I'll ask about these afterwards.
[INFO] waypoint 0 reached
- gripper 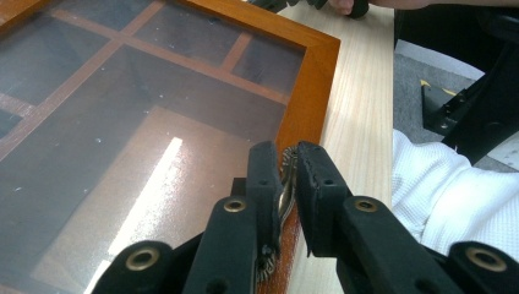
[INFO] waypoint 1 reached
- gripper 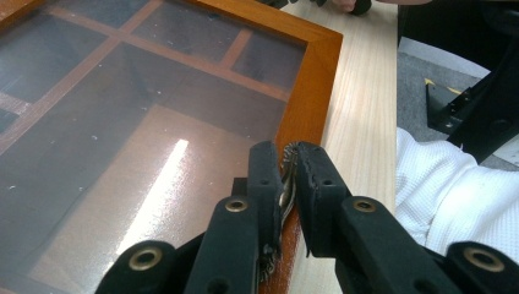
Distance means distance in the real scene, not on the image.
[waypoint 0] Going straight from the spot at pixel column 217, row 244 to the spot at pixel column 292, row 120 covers 10.1 centimetres.
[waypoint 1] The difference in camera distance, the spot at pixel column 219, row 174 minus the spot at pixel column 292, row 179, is 4.7 centimetres.
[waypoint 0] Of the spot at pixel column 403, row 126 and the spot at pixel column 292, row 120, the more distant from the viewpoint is the spot at pixel column 403, row 126.
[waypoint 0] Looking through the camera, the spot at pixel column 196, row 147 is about 15.8 centimetres away.
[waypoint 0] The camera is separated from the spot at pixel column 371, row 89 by 26.7 centimetres.
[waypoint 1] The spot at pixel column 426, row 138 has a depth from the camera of 125.1 centimetres.
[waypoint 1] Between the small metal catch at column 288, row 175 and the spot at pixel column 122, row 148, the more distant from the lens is the spot at pixel column 122, row 148.
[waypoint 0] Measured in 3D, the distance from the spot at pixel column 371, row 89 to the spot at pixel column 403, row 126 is 117.5 centimetres.
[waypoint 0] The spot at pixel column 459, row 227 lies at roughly 25.4 centimetres from the camera.
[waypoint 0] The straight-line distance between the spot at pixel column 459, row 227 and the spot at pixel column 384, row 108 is 13.5 centimetres.
